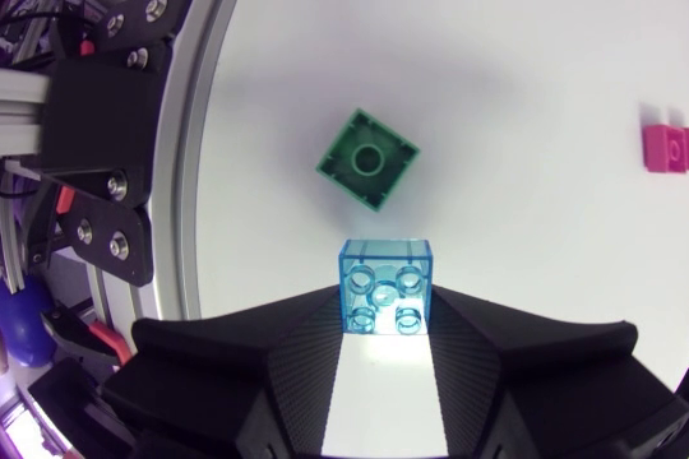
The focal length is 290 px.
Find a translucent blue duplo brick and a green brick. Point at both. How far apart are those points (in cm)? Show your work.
Translucent blue duplo brick: at (384, 265), depth ≈ 9.3 cm
Green brick: at (368, 158), depth ≈ 12.0 cm
Gap in the image plane ≈ 4.1 cm
Depth gap = 12.0 − 9.3 = 2.7 cm
Distance = √(gap in the image plane² + depth gap²) = √(4.1² + 2.7²) = 4.9 cm
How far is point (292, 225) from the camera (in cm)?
14.3
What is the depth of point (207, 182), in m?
0.139
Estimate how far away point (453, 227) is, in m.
0.144
